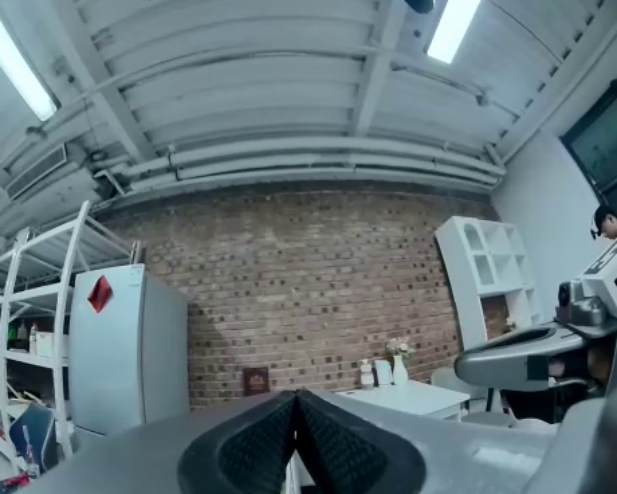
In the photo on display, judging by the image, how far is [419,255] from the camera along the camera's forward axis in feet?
5.62

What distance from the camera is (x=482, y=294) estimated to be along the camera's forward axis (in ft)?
4.13

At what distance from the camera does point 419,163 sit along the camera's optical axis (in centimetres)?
184.7

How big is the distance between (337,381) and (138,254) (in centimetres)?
190.4

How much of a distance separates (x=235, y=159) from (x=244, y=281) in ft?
3.40

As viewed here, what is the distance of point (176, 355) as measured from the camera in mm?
987

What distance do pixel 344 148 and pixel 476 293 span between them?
1.57 metres

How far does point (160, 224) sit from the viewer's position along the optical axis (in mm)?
1636

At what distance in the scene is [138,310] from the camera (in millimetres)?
744

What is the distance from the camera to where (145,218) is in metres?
1.66

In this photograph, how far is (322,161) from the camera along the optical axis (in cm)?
175.3

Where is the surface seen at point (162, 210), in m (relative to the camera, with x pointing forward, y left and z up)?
(1.711, 1.372, 0.407)

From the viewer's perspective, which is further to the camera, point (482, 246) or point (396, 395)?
point (482, 246)

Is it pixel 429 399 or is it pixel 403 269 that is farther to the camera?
pixel 403 269

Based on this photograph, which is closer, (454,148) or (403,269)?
(403,269)

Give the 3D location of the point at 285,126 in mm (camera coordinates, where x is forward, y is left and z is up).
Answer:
(1819, 201, 1122)

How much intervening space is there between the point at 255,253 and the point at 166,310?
777 millimetres

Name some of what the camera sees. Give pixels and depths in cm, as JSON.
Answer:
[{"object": "desk", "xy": [404, 400], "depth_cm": 82.0}]
